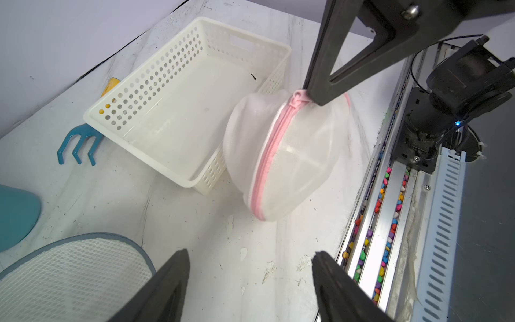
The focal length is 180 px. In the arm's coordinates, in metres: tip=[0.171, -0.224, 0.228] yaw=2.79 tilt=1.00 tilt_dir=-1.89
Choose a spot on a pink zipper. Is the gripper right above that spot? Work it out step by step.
Pink zipper: at (267, 150)
Spot straight below the gripper: (260, 267)
Error right in the picture ≈ 0.010 m
Error up in the picture ≈ 0.071 m
Picture right, in the arm's axes = (cos(yaw), sin(yaw)) = (cos(2.79), sin(2.79)) = (-0.939, 0.344)
Picture up, in the arm's axes = (-sin(yaw), cos(yaw)) = (-0.344, -0.939)
Move = error right × picture right + error up × picture up = 0.010 × (-0.939, 0.344) + 0.071 × (-0.344, -0.939) = (-0.034, -0.063) m
Goal = tip + move = (0.171, -0.224) + (-0.034, -0.063) = (0.137, -0.287) m
Distance to move = √((-0.034)² + (-0.063)²) = 0.072 m
Lined up (within 0.02 m)? 0.072 ≥ 0.02, so no
